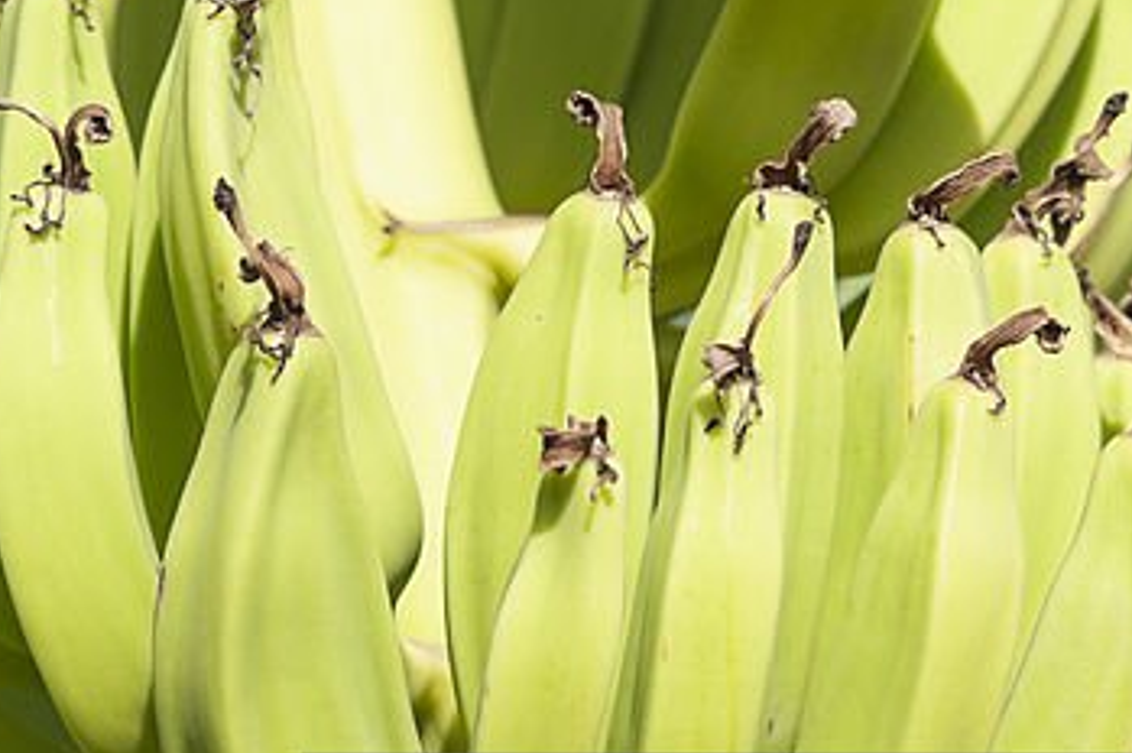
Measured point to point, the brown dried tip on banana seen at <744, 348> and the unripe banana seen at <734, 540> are 1.6 inches apart.
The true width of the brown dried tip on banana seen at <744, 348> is 0.3 inches.
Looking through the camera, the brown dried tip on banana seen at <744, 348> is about 45.6 inches away.
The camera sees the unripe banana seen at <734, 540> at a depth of 45.1 inches.
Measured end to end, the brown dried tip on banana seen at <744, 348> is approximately 1.8 inches.
